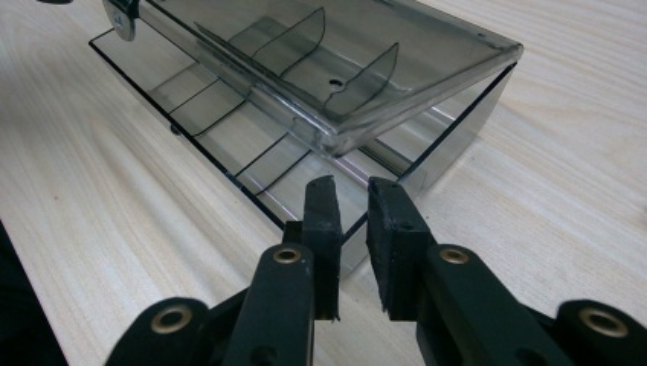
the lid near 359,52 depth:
8.2 inches
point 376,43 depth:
7.6 inches
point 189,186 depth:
7.1 inches
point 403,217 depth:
3.1 inches
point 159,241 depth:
6.5 inches
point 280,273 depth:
2.5 inches
